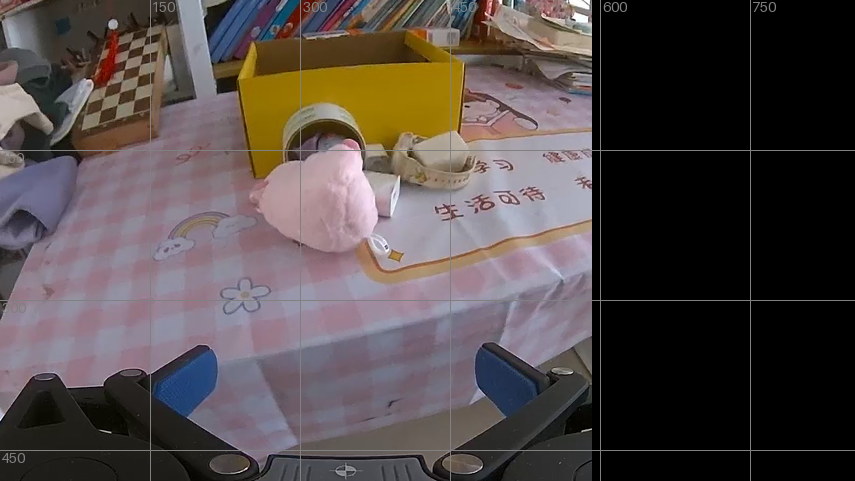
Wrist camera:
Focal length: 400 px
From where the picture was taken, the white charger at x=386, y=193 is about 350 mm away.
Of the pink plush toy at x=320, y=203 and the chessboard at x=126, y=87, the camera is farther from the chessboard.
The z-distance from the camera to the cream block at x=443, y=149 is 373 mm.
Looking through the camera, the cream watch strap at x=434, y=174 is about 372 mm away.
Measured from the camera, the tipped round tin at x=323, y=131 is 380 mm away.
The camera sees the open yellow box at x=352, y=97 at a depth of 384 mm.
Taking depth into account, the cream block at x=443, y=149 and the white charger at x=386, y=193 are 85 mm apart.
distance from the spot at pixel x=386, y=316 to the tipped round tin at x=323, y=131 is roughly 196 mm
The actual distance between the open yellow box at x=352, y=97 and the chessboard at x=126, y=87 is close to 419 mm.
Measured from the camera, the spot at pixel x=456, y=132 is 379 mm away.
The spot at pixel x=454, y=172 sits 382 mm from the camera.
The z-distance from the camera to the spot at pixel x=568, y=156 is 423 mm.
